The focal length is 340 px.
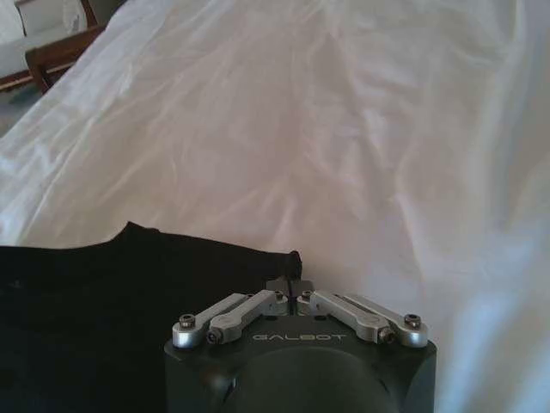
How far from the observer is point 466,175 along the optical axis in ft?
0.914

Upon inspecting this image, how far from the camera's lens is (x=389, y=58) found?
42.1 centimetres

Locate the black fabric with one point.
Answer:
[103,301]

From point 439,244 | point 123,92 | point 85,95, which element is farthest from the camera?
point 85,95

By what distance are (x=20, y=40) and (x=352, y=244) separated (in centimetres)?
389.6

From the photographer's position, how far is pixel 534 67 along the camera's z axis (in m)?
0.334

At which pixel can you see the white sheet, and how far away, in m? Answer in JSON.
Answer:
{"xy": [344, 129], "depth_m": 0.360}

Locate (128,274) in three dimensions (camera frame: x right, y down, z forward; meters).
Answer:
(-0.124, 0.058, 0.291)

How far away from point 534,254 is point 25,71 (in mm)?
3471

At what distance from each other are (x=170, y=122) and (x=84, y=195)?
0.488ft

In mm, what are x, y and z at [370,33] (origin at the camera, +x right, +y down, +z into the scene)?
(142, -249, 475)

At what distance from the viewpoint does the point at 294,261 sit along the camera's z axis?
0.847 ft

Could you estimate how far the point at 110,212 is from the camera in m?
0.366

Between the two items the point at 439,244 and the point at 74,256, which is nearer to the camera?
the point at 439,244

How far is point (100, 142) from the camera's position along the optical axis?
1.544ft

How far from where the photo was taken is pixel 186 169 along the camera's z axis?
0.384 m

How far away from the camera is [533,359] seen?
189mm

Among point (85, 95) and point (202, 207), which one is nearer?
point (202, 207)

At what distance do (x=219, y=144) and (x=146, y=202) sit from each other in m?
0.108
